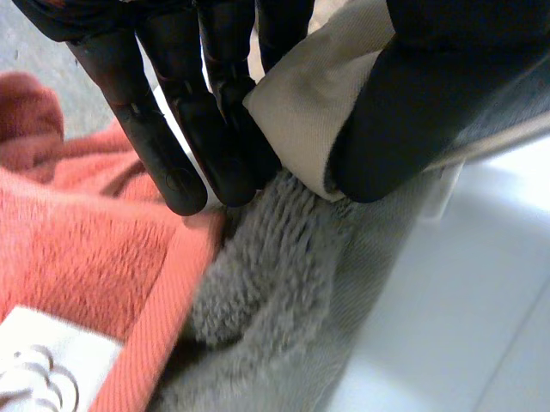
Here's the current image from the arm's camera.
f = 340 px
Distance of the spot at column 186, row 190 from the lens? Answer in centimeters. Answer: roughly 11 centimeters
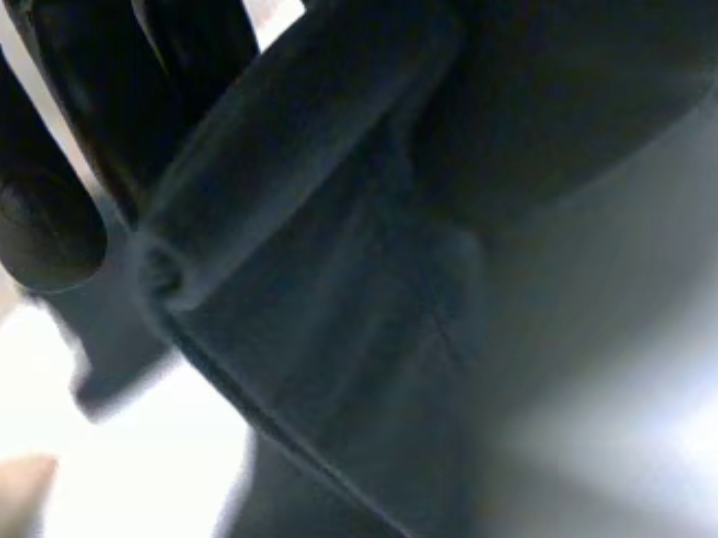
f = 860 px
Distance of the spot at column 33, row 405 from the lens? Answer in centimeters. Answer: roughly 48 centimeters
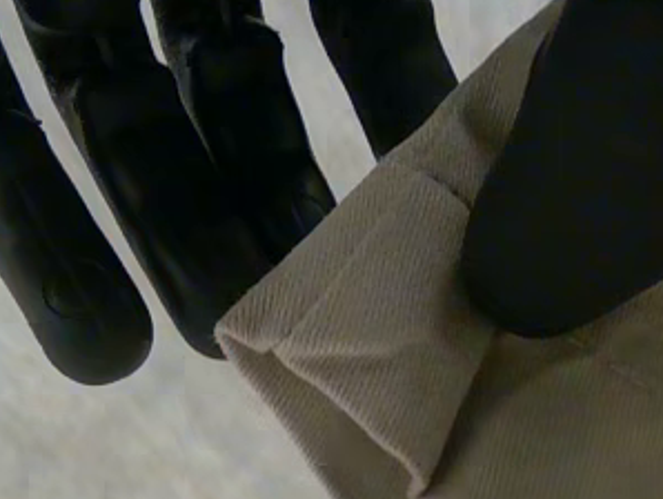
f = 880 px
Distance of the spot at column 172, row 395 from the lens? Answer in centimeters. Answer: roughly 65 centimeters
